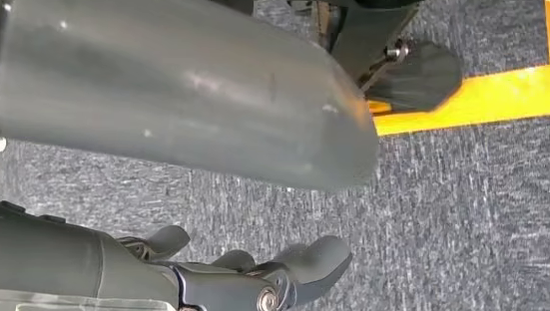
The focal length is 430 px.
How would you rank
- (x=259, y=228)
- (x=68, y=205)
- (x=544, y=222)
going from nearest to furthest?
1. (x=544, y=222)
2. (x=259, y=228)
3. (x=68, y=205)

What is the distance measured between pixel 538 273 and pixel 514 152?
14.8 cm

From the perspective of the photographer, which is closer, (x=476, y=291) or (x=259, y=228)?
(x=476, y=291)

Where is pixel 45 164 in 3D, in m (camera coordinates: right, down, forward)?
(-0.560, 0.023, 0.996)

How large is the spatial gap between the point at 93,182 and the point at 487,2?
0.80 metres

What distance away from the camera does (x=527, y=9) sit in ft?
1.85

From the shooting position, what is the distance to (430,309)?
59.3cm

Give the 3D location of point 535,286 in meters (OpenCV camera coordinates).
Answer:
(0.309, 0.157, 0.545)

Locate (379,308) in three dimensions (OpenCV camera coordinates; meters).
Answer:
(0.145, 0.215, 0.622)

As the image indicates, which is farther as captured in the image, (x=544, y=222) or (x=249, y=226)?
(x=249, y=226)

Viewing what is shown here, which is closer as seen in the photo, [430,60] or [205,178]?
[430,60]

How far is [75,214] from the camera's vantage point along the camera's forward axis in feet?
3.06

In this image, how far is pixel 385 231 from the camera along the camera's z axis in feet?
2.06

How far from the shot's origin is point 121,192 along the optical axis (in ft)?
2.86

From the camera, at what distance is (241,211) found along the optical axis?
740 millimetres

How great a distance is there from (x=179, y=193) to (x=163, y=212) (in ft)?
0.18

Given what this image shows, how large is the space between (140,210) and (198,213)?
146 mm

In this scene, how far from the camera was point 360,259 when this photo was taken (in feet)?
2.10

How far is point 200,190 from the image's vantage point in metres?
0.78

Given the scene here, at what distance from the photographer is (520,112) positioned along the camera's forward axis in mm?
563

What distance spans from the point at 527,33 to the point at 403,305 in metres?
0.39

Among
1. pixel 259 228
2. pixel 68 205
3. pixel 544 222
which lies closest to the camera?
pixel 544 222

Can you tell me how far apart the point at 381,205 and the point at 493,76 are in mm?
223
